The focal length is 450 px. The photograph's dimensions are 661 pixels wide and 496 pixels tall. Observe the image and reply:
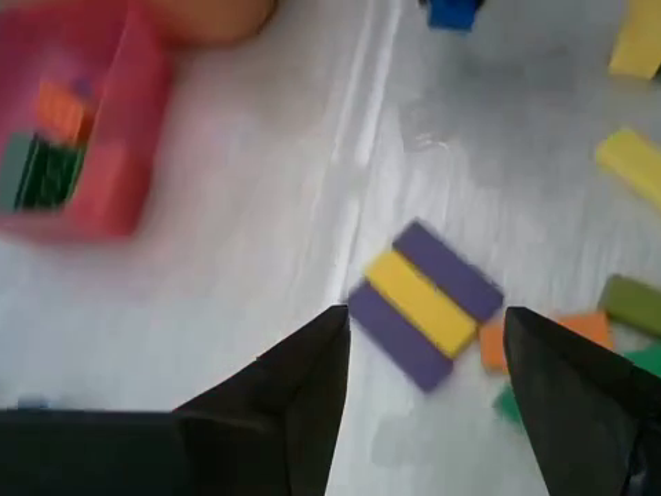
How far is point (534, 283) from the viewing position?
0.269 meters

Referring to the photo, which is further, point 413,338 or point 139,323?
point 139,323

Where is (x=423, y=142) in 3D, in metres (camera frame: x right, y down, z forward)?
(0.069, -0.077, 0.323)

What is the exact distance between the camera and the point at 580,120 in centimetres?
29.8

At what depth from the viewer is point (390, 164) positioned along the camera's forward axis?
0.323 m

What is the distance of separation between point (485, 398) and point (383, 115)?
21.5 cm

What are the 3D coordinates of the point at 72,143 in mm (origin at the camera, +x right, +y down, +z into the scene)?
(-201, -82, 371)

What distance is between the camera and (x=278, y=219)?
33.0 centimetres

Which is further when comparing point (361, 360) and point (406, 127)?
point (406, 127)

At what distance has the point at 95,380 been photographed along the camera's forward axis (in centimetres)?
32.1

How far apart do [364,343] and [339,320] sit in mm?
193

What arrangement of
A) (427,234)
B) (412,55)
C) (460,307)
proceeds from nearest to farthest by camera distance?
(460,307), (427,234), (412,55)

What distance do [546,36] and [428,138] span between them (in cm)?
12.5

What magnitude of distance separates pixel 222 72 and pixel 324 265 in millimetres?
203

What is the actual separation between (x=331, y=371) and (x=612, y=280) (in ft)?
0.756

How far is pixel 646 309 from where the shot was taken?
234 millimetres

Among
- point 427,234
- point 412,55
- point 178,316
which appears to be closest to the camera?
point 427,234

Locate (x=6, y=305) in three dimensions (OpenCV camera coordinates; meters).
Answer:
(-0.245, 0.044, 0.361)

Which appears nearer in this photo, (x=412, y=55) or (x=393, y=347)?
(x=393, y=347)

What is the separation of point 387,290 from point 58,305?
0.817 feet

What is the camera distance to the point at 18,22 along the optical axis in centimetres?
38.4

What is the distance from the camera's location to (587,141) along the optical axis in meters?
0.292

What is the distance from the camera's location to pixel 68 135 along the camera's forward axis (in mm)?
370
